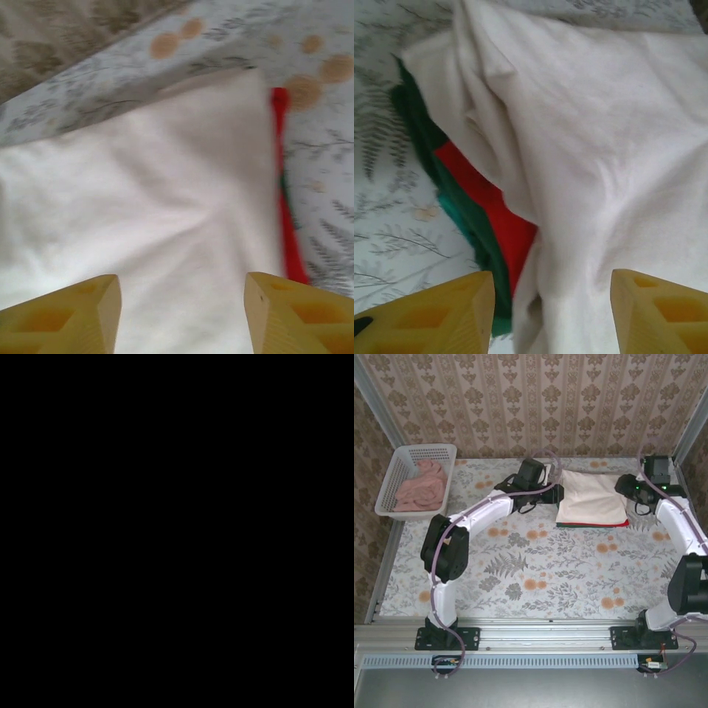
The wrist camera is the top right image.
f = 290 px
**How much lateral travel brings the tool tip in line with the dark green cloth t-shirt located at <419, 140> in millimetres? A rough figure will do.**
left: 100

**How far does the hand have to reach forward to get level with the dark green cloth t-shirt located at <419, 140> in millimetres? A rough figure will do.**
140

